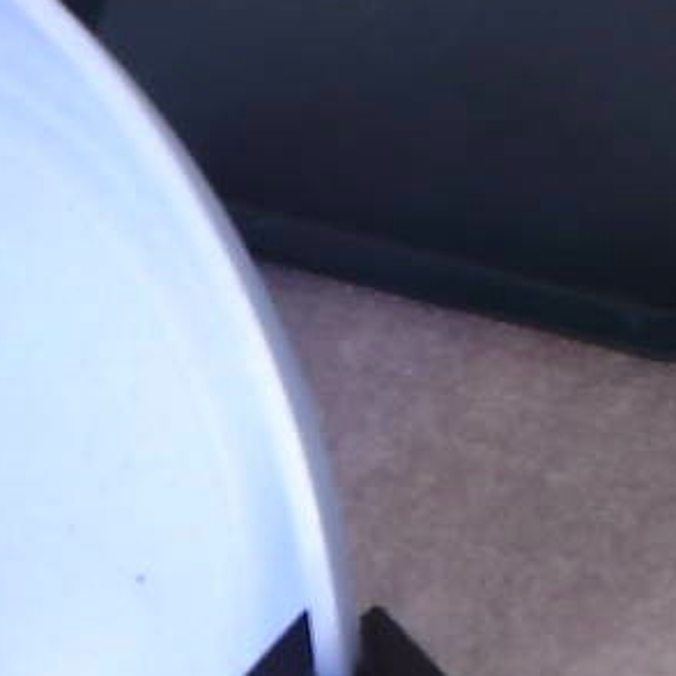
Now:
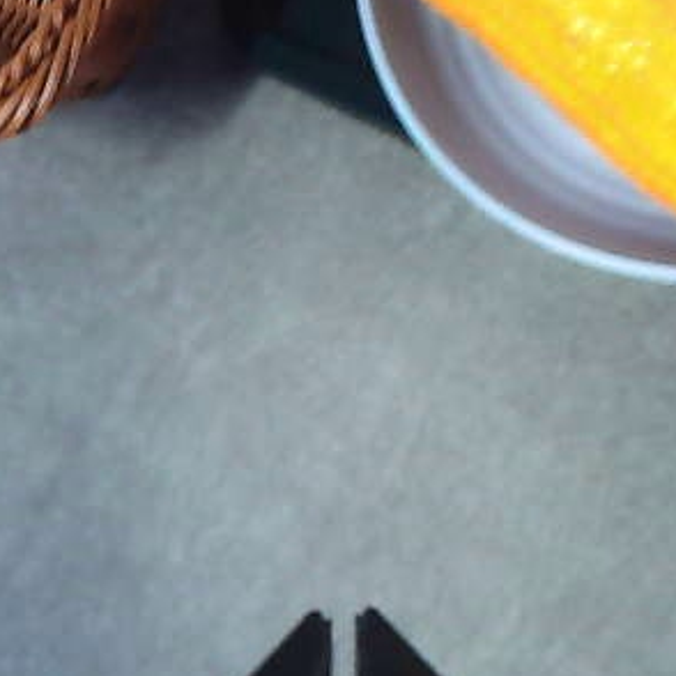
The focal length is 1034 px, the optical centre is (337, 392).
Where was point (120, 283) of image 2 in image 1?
out of view
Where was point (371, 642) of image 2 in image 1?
on the gripper
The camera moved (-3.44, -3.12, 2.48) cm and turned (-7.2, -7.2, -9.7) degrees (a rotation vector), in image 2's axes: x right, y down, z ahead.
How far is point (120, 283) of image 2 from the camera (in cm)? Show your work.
Same point in image 1: out of view, so can't triangulate
Depth by eye ≈ 32.4 cm
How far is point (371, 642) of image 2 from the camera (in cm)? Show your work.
Same point in image 1: it moves with the camera, so can't triangulate
Depth by eye ≈ 10.9 cm
